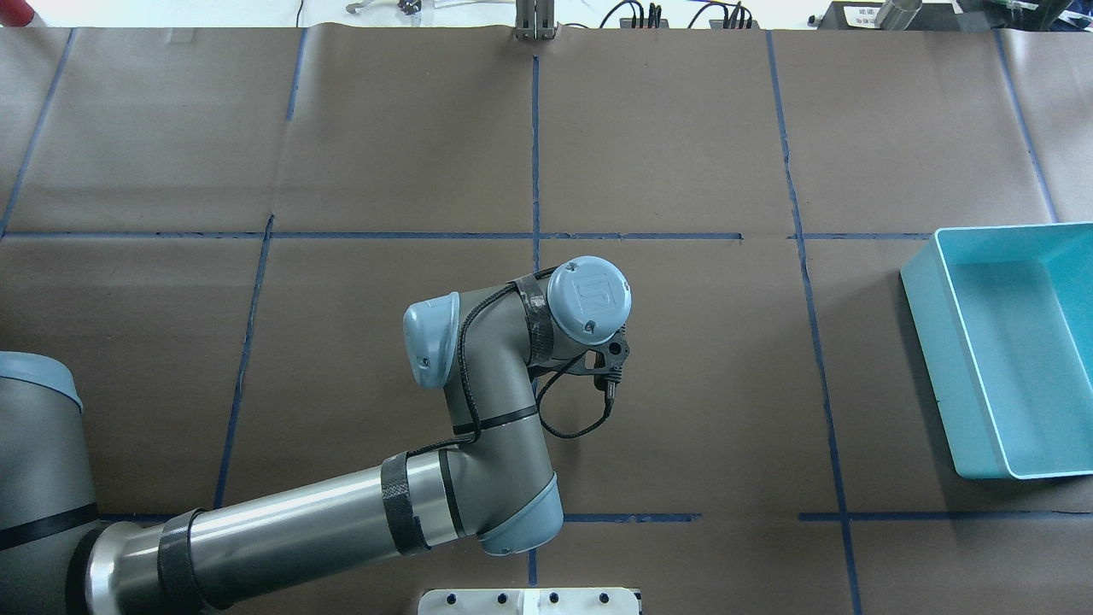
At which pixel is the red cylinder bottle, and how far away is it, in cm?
(13, 13), 114.1 cm
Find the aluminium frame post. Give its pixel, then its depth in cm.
(534, 19), 99.1 cm
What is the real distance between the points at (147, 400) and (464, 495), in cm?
57.3
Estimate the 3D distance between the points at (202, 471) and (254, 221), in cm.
36.5
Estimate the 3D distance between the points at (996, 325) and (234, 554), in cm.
97.5
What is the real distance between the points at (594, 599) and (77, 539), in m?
0.52
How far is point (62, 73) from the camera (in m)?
0.99
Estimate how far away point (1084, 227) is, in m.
0.81
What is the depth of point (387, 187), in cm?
92.8
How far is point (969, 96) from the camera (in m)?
0.99
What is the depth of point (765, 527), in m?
0.76
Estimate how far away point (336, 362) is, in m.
0.82
